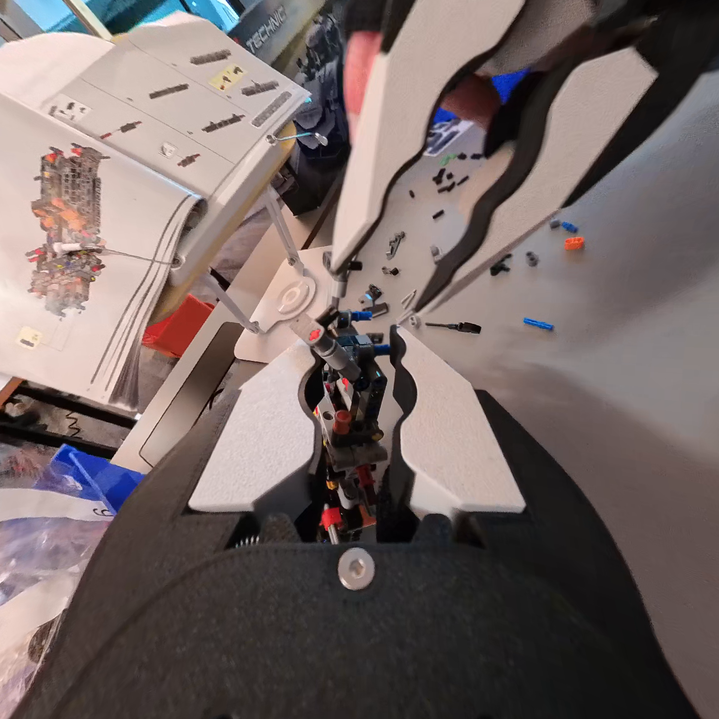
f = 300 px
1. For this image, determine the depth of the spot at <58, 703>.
roughly 4.0 centimeters
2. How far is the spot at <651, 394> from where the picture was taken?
roughly 21.3 centimeters
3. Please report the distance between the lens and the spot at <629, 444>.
roughly 20.5 centimeters
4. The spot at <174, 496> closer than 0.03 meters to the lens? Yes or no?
no
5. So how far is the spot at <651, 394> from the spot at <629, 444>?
roughly 4.1 centimeters
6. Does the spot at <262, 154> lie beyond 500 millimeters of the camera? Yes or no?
no
